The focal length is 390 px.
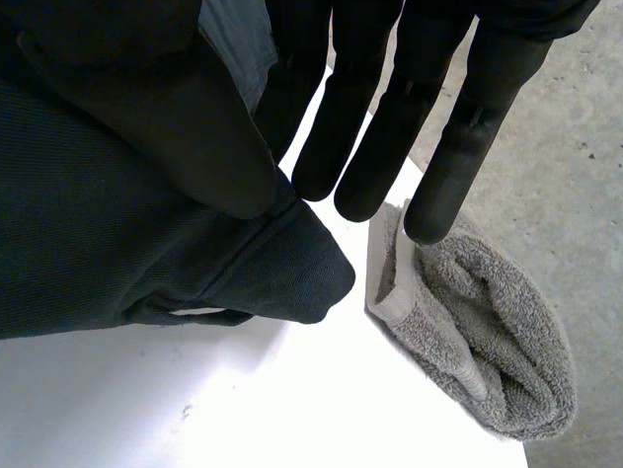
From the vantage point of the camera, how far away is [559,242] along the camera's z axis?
26.14 inches

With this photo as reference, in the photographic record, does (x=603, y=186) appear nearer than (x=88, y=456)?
No

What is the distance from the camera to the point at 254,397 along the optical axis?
16.9 centimetres

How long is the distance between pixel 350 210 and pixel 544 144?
1.972 ft

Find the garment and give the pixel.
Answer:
(93, 245)

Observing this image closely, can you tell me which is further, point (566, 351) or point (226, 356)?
point (566, 351)

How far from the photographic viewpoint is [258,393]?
171 millimetres

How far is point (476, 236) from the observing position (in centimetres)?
28.8

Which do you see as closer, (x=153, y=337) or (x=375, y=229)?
(x=153, y=337)

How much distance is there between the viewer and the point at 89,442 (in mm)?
117

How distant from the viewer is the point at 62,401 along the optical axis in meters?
0.118

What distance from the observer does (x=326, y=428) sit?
0.188m

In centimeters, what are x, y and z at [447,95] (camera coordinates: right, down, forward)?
(21.5, -21.9, 61.2)

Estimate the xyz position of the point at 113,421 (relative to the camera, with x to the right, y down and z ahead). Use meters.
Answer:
(-0.065, 0.061, 0.125)

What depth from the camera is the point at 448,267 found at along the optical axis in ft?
0.928

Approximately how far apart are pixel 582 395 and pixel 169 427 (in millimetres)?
912

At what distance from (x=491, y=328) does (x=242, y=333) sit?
0.209 metres

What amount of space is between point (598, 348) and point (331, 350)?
743 mm
